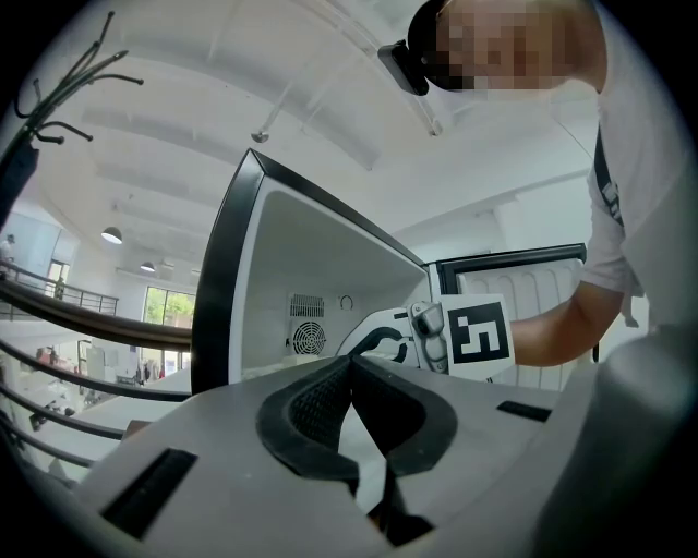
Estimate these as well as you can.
Measured from the camera, pixel (x=408, y=195) is 215 cm away.
Depth comparison of pixel (x=470, y=335) and pixel (x=457, y=148): the farther is pixel (x=457, y=148).
Pixel (x=440, y=307) and pixel (x=408, y=195) are 245 cm apart.
Along the camera's viewing axis, pixel (x=440, y=307) is 15 cm out.
In terms of distance to the camera, between pixel (x=299, y=167) and pixel (x=459, y=276) the larger belongs to pixel (x=299, y=167).
Pixel (x=363, y=178) appears at a camera distance of 280 cm.
